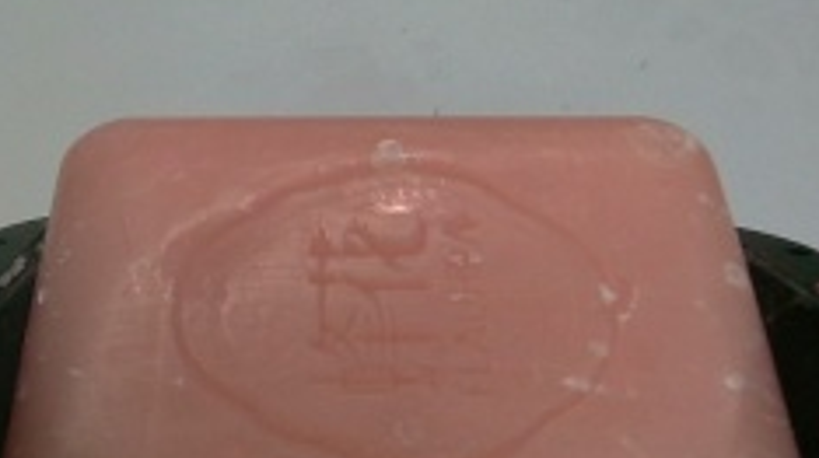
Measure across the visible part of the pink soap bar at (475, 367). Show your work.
Real span ~ 7.1 cm
Endpoints: (22, 367), (768, 367)
Apparent span = 768 - 22 = 746 px
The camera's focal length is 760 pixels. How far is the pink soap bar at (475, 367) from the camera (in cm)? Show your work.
Depth = focal length * real span / apparent span = 760 * 7.1 / 746 = 7.2 cm
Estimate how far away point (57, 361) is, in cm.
7.2
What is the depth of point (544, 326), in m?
0.072
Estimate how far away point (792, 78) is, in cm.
18.0
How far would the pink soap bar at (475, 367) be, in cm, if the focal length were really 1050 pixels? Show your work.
Depth = focal length * real span / apparent span = 1050 * 7.1 / 746 = 10.0 cm
